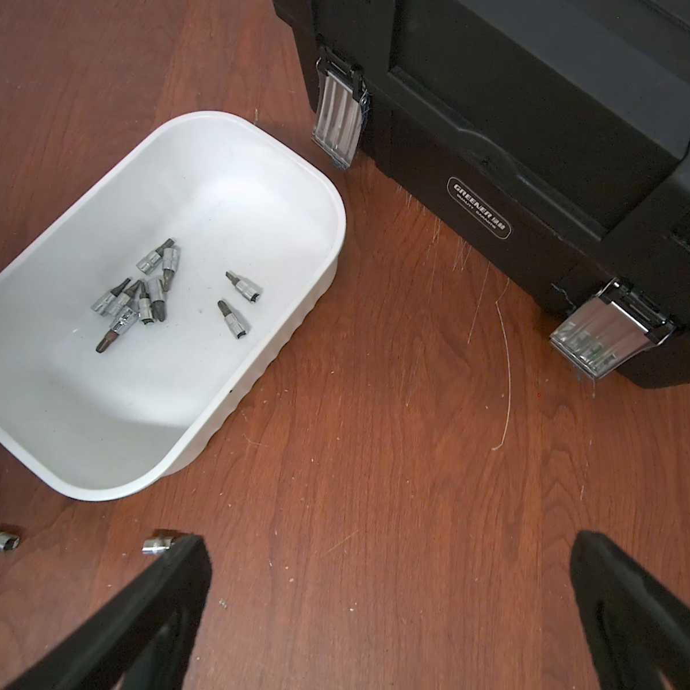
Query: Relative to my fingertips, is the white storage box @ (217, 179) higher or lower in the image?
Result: higher
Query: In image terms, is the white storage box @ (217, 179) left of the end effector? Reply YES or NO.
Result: YES
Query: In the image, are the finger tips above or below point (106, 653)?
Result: above
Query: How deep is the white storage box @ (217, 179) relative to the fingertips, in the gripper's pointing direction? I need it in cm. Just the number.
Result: 29.9
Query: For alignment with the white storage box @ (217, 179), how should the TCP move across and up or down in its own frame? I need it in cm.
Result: 15.7 left; 5.3 up
